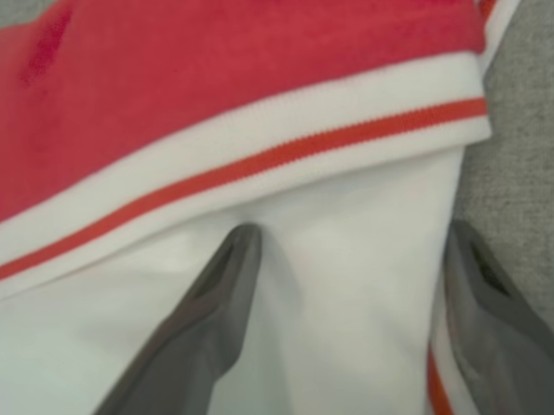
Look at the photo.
<question>Between the surface at 300,265 and the surface at 6,148, which is nearer the lens?</question>
<answer>The surface at 300,265.</answer>
<question>Is the surface at 66,29 farther from the camera than the surface at 490,8?</question>
<answer>Yes.</answer>
<question>So how far away from us is the surface at 435,251 in this picture in mm?</question>
<answer>Around 89 millimetres.</answer>
<question>How far back from the lens is the surface at 12,29 in mm?</question>
<answer>Around 142 millimetres.</answer>
<question>Give the depth of the surface at 479,250 relative to the camera. (Unit: mm)</question>
<answer>Around 82 millimetres.</answer>
<question>Distance of the surface at 12,29 relative to the surface at 490,8 in mm?</question>
<answer>Around 133 millimetres.</answer>
